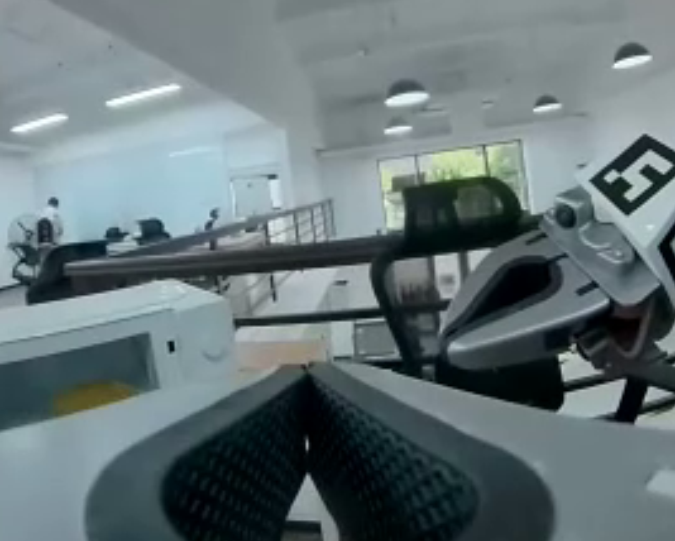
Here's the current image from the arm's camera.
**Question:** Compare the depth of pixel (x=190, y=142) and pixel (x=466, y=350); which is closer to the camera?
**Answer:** pixel (x=466, y=350)

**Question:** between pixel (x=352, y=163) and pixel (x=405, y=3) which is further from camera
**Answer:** pixel (x=352, y=163)

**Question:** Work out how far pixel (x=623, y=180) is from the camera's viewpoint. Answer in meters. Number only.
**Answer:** 0.21

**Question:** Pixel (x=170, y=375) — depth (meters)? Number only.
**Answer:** 0.65

